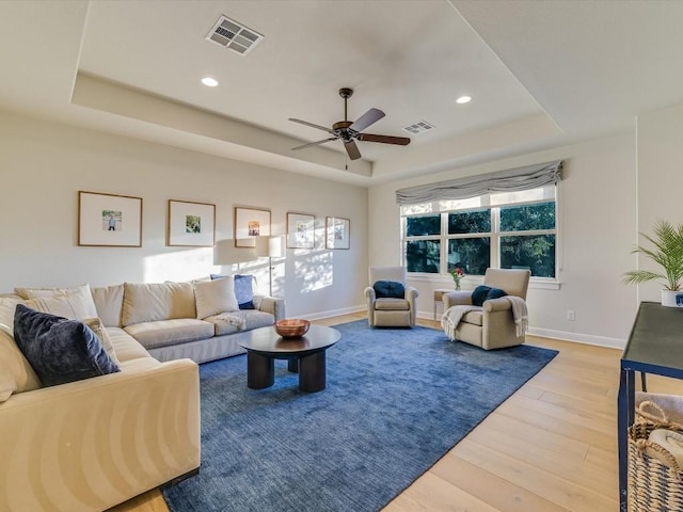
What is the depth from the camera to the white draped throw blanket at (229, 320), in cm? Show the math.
Edges: (217, 314), (245, 327)
True size across the line of sight ≈ 33.3 cm
Size in the image = sqrt((245 - 217)^2 + (327 - 314)^2) = 31 px
Focal length ≈ 330 px
Depth = focal length * true size / size in the image = 330 * 33.3 / 31 = 354.5 cm
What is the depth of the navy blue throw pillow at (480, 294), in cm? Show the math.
Edges: (484, 284), (475, 306)
True size across the line of sight ≈ 30.9 cm
Size in the image = sqrt((484 - 475)^2 + (306 - 284)^2) = 24 px
Depth = focal length * true size / size in the image = 330 * 30.9 / 24 = 424.9 cm
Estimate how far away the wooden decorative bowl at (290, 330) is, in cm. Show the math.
Edges: (274, 327), (309, 327)
True size across the line of sight ≈ 31.0 cm
Size in the image = 309 - 274 = 35 px
Depth = focal length * true size / size in the image = 330 * 31.0 / 35 = 292.3 cm
